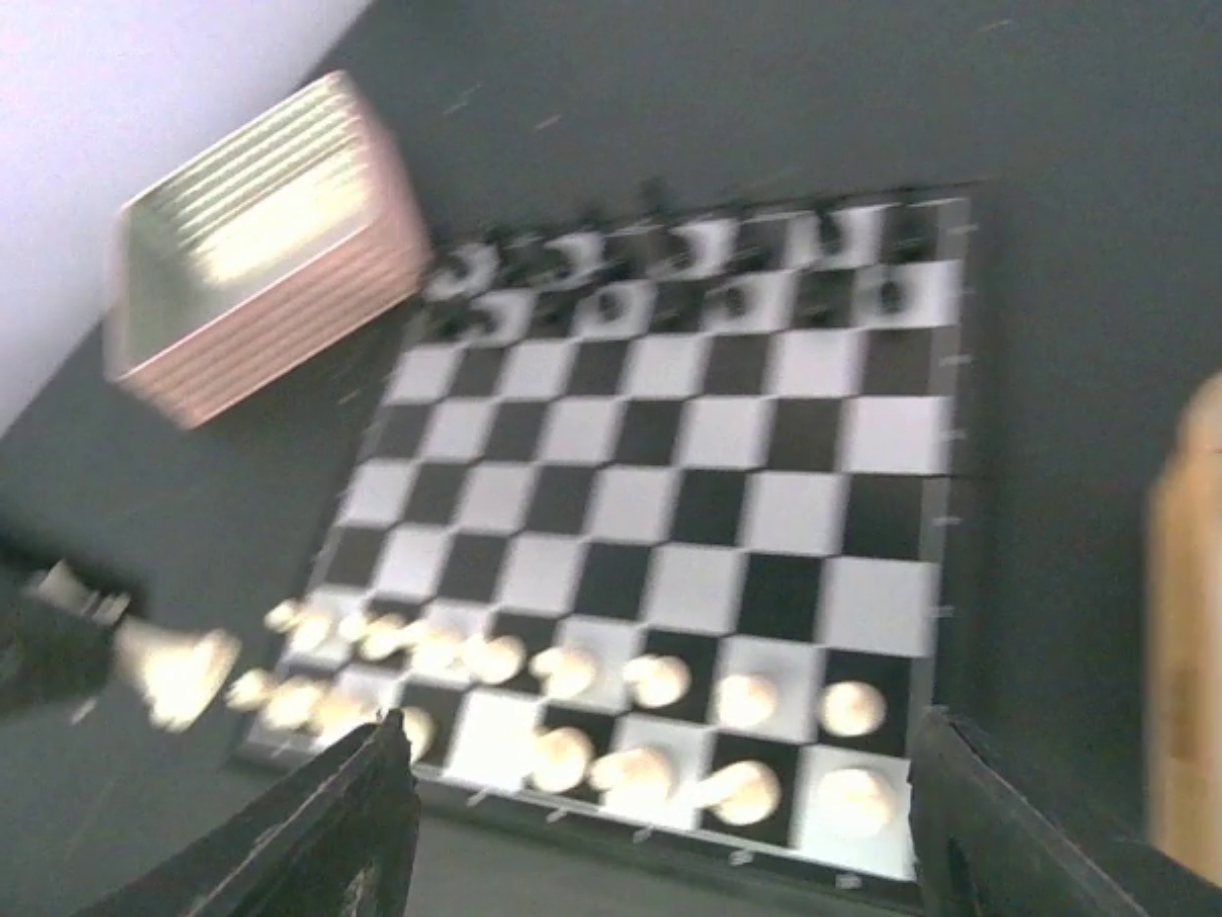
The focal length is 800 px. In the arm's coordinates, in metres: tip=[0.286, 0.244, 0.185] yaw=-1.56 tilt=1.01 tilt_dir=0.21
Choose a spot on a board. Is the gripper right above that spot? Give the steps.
Board: pixel (668, 436)
Going straight down, the gripper lands at: (832, 868)
Offset right in the image ≈ -0.046 m
Offset up in the image ≈ 0.157 m
Image right, in the arm's axes = (cos(yaw), sin(yaw)) = (cos(-1.56), sin(-1.56)) = (0.011, -1.000)
Image up, in the arm's axes = (-sin(yaw), cos(yaw)) = (1.000, 0.011)
Move = offset right * image right + offset up * image up = -0.046 * (0.011, -1.000) + 0.157 * (1.000, 0.011) = (0.156, 0.048) m
Target = tip + move = (0.286, 0.244) + (0.156, 0.048) = (0.442, 0.292) m
Length of the move = sqrt(0.156^2 + 0.048^2) = 0.163 m
Lined up (within 0.02 m)? 0.163 >= 0.02, so no
